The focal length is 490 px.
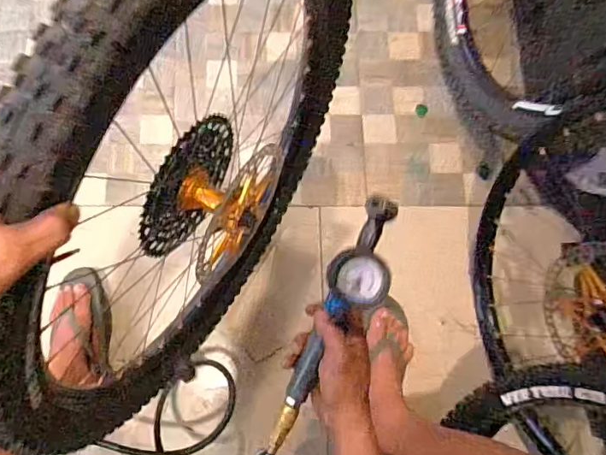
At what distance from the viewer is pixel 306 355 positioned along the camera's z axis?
1.852 feet

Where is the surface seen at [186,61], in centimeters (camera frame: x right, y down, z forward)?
(-25.3, -36.0, 102.7)

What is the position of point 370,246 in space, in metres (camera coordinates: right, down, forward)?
(0.072, 0.021, 0.554)

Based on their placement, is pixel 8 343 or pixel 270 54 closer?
pixel 8 343

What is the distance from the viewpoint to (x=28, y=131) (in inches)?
11.02

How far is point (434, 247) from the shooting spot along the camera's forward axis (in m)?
1.03

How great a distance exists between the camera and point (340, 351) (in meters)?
0.53

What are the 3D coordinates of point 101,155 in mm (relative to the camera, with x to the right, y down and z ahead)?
(-419, -150, 963)

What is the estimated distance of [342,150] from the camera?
1050 mm

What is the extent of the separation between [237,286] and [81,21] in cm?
69.6

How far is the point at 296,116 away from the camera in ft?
2.72

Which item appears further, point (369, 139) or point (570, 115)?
point (369, 139)

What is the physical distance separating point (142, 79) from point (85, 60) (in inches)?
30.65

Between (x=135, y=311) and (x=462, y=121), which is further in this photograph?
(x=462, y=121)

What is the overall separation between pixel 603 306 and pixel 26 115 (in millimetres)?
718

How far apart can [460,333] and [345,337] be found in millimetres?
536

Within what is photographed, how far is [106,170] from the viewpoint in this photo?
0.98m

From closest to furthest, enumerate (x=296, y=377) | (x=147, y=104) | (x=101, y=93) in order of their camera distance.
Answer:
(x=101, y=93) < (x=296, y=377) < (x=147, y=104)

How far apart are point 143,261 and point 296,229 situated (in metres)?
0.31

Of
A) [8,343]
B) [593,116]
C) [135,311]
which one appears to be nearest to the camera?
[8,343]

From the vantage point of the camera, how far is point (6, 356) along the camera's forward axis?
0.34 meters

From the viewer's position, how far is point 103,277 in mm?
889

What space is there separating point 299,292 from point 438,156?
0.41 metres
